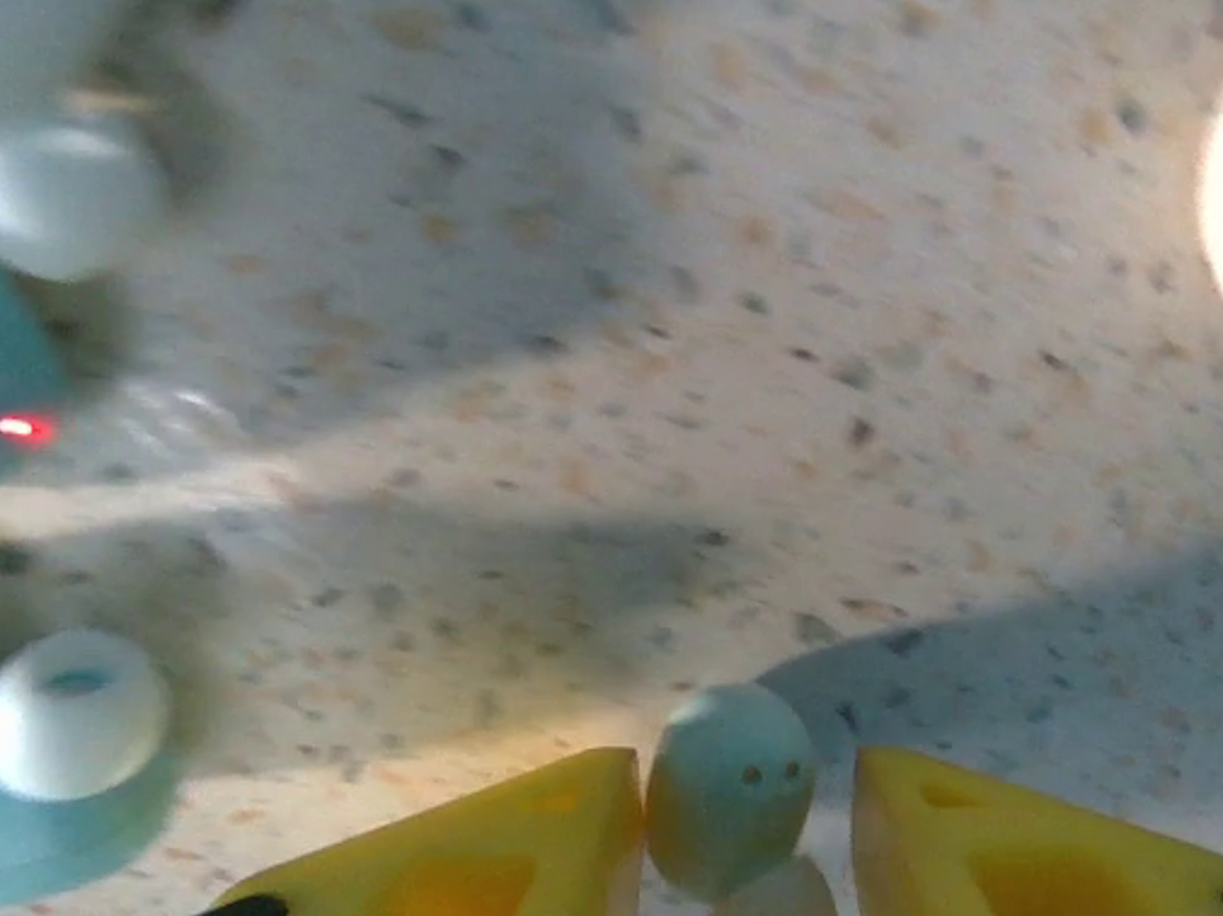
> Set the gripper width for the pale-blue earbud: how wide is it?
1.5 cm
> What's the camera's distance to the pale-blue open case?
7.2 cm
> Taking depth into account, what's the distance between the pale-blue open case located at x=15, y=834 and the pale-blue earbud located at x=725, y=779?
5.6 cm
> I want to know how far the white bud is from the camera.
7.1 cm
